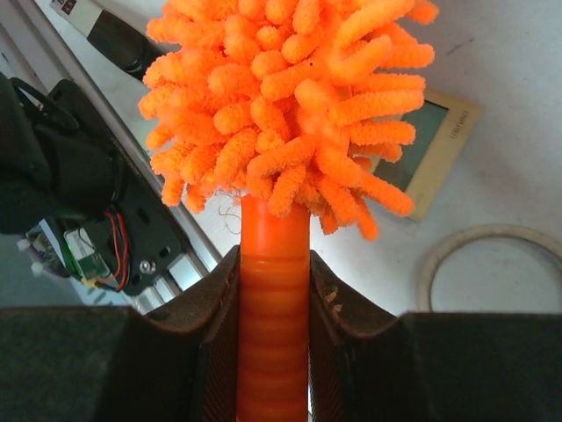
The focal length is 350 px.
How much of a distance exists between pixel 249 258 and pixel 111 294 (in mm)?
235

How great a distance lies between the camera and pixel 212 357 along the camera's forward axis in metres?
0.07

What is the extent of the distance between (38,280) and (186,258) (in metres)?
0.16

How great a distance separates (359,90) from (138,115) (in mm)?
245

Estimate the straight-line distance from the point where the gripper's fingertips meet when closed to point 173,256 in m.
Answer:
0.15

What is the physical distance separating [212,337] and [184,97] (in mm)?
67

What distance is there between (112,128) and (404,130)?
0.27m

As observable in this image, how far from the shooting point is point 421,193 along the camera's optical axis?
211 mm

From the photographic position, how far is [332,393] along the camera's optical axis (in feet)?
0.22

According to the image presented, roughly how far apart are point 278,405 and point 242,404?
1.2cm

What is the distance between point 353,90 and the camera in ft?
0.35

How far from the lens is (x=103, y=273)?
0.28 metres

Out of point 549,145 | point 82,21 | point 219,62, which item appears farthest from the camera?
point 82,21

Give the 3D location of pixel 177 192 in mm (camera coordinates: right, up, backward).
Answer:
(-34, 7, -115)

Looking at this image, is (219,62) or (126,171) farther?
(126,171)

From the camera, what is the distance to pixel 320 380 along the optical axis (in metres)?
0.08

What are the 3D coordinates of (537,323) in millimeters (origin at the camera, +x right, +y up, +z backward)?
(25, -11, -34)

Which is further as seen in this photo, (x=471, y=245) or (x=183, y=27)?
(x=471, y=245)

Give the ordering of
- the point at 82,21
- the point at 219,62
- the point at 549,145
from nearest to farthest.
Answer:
the point at 219,62 → the point at 549,145 → the point at 82,21

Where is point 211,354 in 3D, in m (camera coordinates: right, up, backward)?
(-0.013, -0.027, -0.066)

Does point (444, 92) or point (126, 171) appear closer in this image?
point (444, 92)

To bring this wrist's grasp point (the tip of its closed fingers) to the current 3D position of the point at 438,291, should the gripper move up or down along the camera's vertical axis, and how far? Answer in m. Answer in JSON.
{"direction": "down", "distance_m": 0.031}

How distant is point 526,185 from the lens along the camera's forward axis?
0.675 ft

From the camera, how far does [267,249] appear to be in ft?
0.36

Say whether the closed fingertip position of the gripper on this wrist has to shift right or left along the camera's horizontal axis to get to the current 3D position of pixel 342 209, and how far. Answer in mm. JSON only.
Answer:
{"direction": "right", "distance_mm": 20}

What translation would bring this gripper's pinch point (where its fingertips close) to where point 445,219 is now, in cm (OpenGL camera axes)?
(10.6, 1.4, -7.0)

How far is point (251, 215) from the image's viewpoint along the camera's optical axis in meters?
0.11
